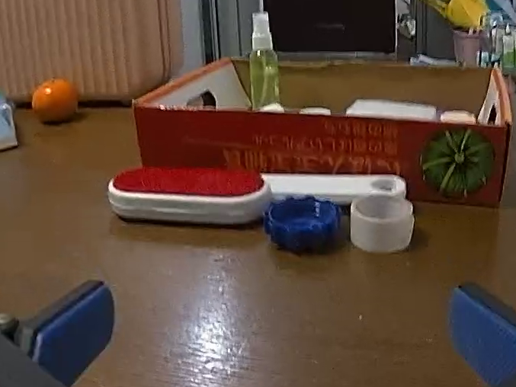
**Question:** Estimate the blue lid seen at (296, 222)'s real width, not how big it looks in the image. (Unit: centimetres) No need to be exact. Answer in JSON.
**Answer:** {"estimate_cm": 5}

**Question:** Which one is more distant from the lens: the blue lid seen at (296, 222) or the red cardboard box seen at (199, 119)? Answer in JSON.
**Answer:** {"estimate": "red cardboard box"}

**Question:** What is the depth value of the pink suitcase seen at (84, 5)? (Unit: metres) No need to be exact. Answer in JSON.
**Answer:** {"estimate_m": 0.73}

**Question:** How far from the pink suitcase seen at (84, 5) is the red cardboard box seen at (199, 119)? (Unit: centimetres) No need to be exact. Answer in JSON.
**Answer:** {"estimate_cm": 36}

